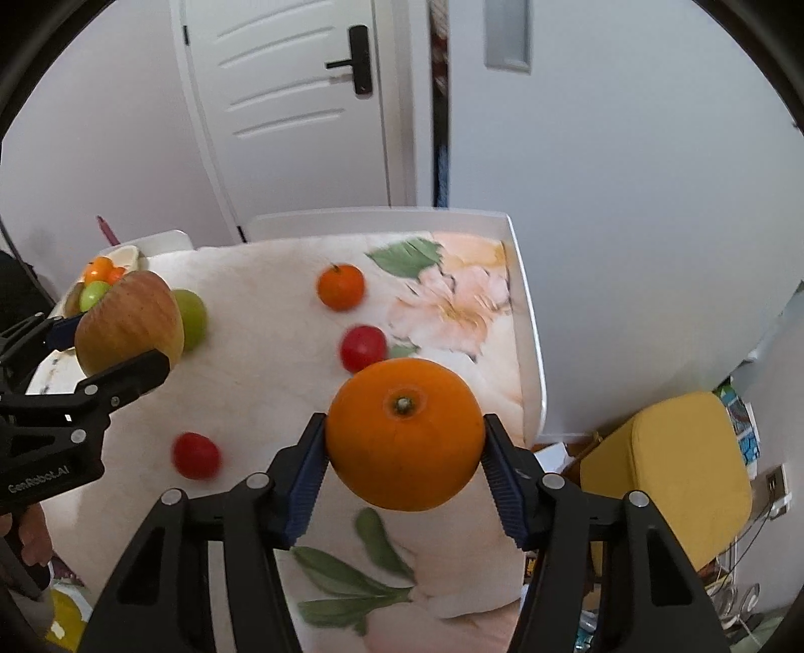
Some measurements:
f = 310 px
If the large orange seen at (406, 434) were pushed toward the left edge of the photo, would it get horizontally farther from the green apple seen at (191, 307)?
no

Seen by the camera, which item is not farther right, the large orange seen at (406, 434) or the large brownish apple seen at (138, 318)?
the large brownish apple

Suppose the large brownish apple seen at (138, 318) gets nudged to the right in the picture; would it end up more centred?
yes

If pixel size alone were used to judge real size, would that method overestimate or underestimate the green apple seen at (191, 307) relative to the large orange seen at (406, 434)?
underestimate

Moving your eyes downward from the top of the picture, which do you hit first: the green apple seen at (191, 307) or the large orange seen at (406, 434)?
the green apple

